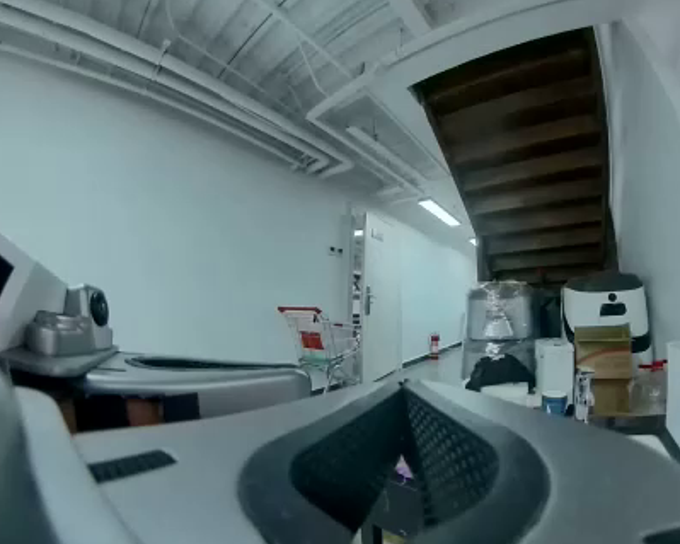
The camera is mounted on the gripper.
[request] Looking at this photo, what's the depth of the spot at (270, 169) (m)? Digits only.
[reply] 2.28
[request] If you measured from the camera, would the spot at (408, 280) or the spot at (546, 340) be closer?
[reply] spot at (546, 340)
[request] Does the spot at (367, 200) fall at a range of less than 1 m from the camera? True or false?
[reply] false
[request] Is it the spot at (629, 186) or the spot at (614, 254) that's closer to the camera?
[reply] spot at (629, 186)
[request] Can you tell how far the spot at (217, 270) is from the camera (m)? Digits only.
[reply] 1.95
